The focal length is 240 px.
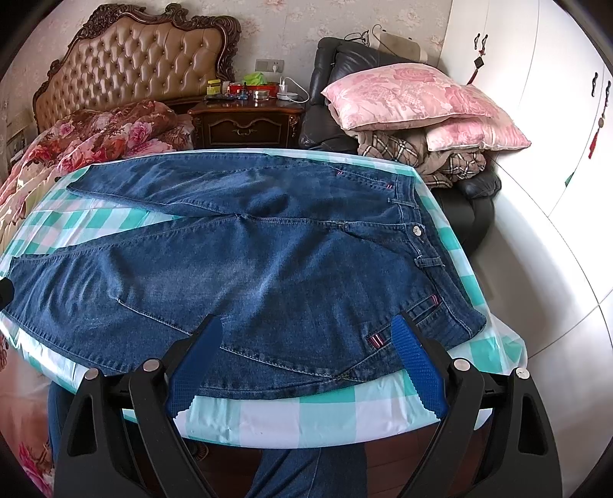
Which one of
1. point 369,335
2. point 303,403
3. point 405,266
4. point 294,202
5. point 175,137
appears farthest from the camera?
point 175,137

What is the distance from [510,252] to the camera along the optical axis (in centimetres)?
74.3

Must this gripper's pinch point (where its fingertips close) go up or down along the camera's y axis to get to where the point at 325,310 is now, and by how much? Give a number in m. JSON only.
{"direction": "down", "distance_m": 0.027}

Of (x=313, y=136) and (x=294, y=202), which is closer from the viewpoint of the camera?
(x=294, y=202)

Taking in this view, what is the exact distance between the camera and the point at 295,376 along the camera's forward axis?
0.21 meters

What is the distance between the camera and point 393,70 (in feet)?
2.19

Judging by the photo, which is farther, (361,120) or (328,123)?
(328,123)

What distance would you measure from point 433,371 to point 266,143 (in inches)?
47.26

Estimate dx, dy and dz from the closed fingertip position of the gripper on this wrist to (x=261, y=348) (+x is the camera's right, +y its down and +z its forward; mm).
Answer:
(-48, 59, 94)

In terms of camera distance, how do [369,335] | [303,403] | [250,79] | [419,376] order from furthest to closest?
1. [250,79]
2. [369,335]
3. [303,403]
4. [419,376]

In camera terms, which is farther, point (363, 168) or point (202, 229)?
point (363, 168)

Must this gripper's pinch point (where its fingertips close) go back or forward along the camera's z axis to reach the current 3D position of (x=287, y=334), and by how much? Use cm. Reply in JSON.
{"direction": "forward", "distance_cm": 10.7}

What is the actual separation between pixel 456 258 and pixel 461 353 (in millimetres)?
168

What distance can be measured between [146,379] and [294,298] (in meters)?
0.21

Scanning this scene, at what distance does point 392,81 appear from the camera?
635 mm

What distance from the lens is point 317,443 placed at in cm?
17.3

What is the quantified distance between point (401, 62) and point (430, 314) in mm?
1257

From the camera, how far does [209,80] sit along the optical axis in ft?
3.38

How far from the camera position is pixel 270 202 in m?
0.34

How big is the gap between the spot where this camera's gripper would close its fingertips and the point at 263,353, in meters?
0.12

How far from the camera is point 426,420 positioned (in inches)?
7.42

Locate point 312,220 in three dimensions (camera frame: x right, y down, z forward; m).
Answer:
(0.006, -0.049, 0.346)

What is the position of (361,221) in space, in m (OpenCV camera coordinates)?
(0.082, -0.050, 0.359)

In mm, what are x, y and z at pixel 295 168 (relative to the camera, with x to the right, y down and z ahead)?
(-27, -178, 471)

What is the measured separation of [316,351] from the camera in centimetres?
22.6

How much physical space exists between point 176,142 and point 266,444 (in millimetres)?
1196

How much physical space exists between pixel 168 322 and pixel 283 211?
0.730 feet
